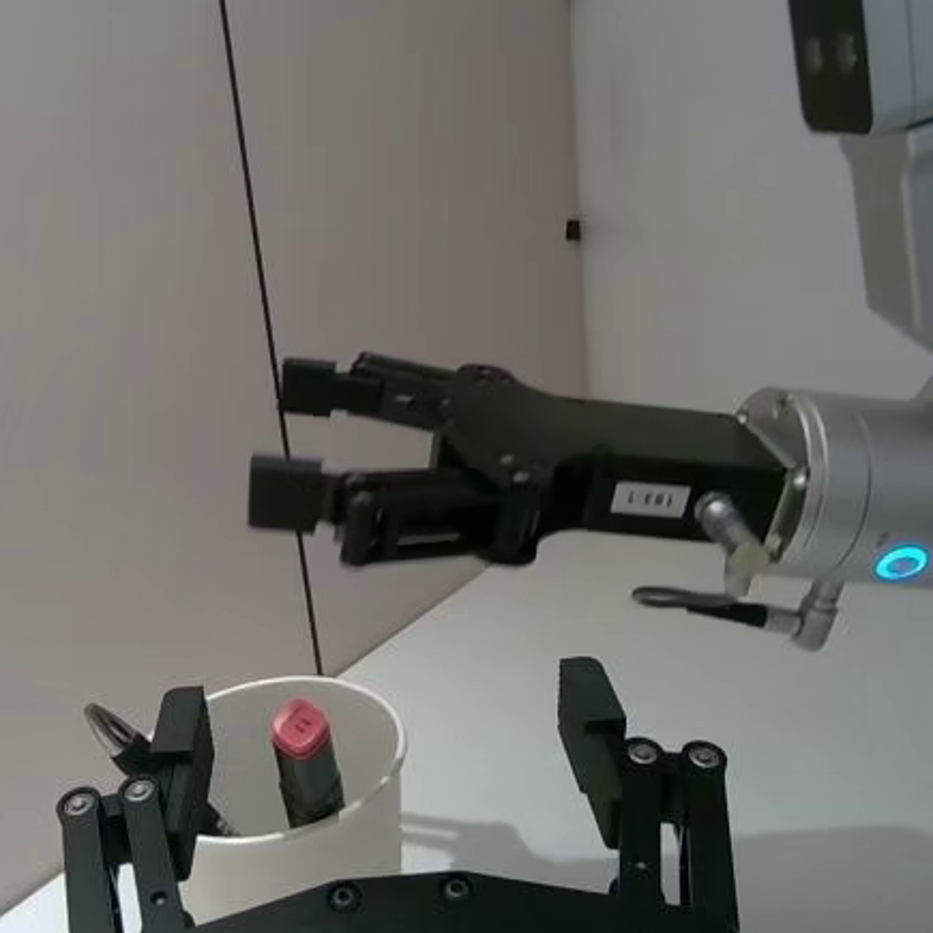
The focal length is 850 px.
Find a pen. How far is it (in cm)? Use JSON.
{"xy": [312, 781], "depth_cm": 22.0}
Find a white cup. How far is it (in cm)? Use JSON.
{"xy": [269, 863], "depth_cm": 22.9}
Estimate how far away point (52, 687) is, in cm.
37.9
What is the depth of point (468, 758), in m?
0.442
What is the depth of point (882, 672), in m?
0.472
